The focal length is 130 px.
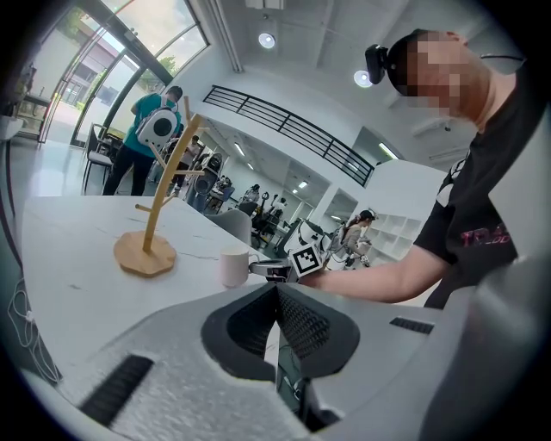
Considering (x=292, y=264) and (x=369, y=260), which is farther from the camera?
(x=369, y=260)

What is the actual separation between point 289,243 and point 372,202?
2167 millimetres

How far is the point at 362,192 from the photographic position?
10.736 ft

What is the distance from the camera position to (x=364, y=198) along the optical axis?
303.3 cm

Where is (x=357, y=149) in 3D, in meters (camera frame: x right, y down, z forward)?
(2.465, -2.063, 3.231)

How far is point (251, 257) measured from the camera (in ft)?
1.85

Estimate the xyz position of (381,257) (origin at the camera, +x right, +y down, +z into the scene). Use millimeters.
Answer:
(1690, 614, 1676)

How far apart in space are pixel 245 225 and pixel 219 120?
3.98m

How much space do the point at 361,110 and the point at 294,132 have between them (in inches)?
89.49

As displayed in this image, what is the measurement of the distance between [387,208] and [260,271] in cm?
286.0

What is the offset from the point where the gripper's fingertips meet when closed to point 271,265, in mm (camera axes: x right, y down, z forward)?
(-17, 72, 222)

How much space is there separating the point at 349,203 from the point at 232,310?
434.3cm

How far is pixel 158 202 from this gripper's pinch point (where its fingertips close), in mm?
291

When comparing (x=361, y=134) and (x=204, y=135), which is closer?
(x=361, y=134)

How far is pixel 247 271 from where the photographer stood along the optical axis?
1.113 ft

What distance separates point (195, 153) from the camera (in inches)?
116.41

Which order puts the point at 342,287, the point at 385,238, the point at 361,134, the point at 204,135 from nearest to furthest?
the point at 342,287 → the point at 385,238 → the point at 361,134 → the point at 204,135

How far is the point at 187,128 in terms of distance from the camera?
193 millimetres

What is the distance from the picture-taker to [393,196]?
80.78 inches

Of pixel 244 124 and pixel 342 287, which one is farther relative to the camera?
pixel 244 124

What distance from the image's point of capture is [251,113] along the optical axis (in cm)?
321.3

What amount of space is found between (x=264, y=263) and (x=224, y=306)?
292 mm

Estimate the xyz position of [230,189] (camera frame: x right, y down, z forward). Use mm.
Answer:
(-1163, -766, 3237)

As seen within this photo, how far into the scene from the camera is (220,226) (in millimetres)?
1126

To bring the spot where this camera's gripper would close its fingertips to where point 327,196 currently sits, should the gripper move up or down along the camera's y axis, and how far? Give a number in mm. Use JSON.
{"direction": "up", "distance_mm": 656}

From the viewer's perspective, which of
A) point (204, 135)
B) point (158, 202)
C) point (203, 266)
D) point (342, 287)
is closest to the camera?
point (158, 202)

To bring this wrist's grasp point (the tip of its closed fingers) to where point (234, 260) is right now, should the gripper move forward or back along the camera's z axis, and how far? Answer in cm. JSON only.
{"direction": "forward", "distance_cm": 20.4}
